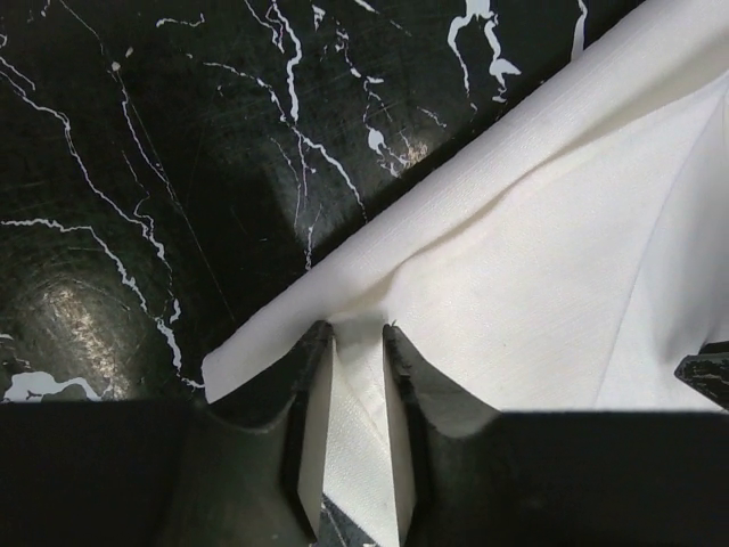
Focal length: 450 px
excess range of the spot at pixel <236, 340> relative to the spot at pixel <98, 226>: 0.02 m
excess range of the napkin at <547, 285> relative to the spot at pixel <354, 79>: 0.04 m
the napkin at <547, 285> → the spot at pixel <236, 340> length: 0.13 m
